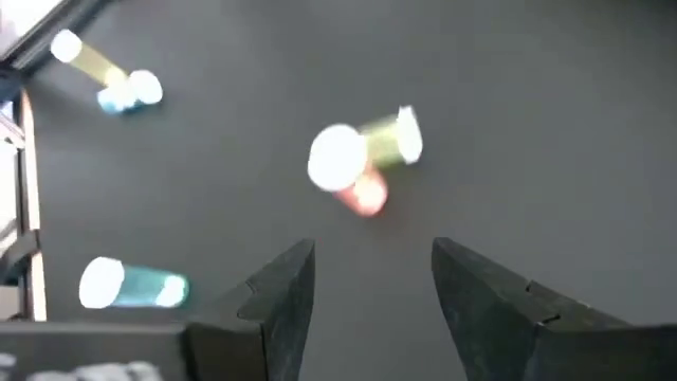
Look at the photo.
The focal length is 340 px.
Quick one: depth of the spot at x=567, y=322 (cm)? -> 5.6 centimetres
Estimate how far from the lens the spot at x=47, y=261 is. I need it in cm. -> 32.1 centimetres
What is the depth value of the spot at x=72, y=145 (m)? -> 0.370 metres
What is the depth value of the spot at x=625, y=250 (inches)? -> 6.3 inches
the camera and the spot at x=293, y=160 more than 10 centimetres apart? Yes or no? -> yes
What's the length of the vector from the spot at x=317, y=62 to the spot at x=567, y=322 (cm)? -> 25.6 centimetres
